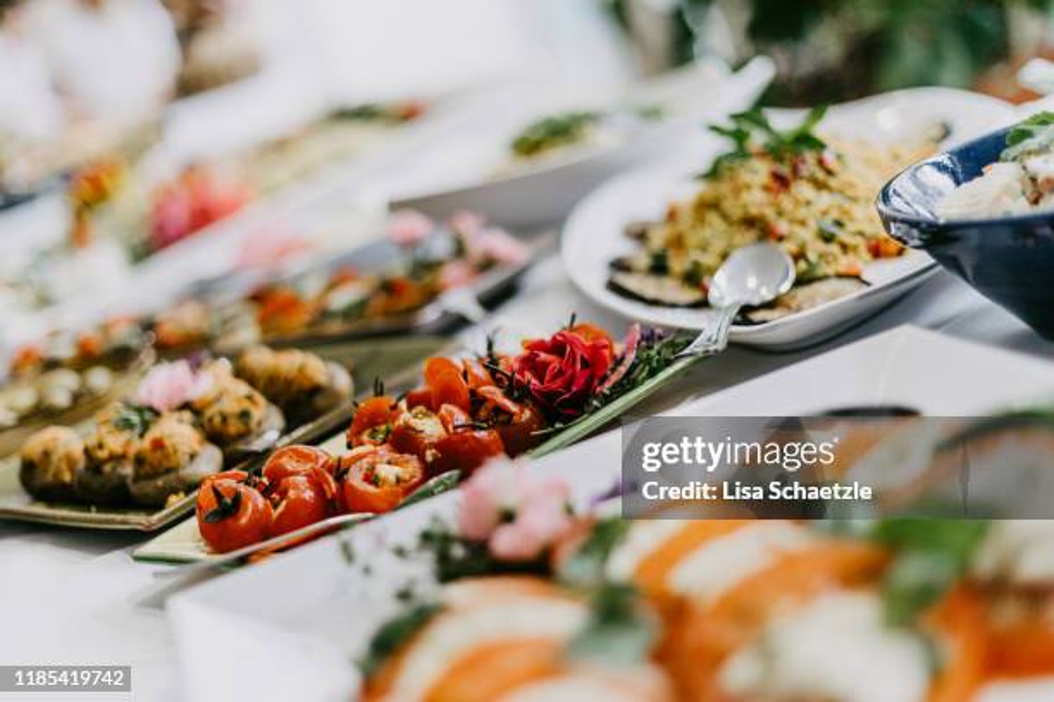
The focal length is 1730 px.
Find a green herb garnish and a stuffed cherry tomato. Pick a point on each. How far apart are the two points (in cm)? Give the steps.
Green herb garnish: at (767, 138), depth ≈ 117.7 cm
Stuffed cherry tomato: at (378, 479), depth ≈ 94.5 cm
Offset across the image ≈ 32.6 cm
Depth offset = 117.7 - 94.5 = 23.2 cm
Total distance = √(offset across the image² + depth offset²) = √(32.6² + 23.2²) = 40.0 cm
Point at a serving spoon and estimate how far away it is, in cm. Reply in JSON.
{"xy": [741, 291], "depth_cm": 107.9}
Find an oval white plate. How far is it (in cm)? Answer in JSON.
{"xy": [675, 184], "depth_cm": 135.1}
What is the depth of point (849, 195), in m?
1.135
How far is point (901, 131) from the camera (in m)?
1.279
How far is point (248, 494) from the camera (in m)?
0.952
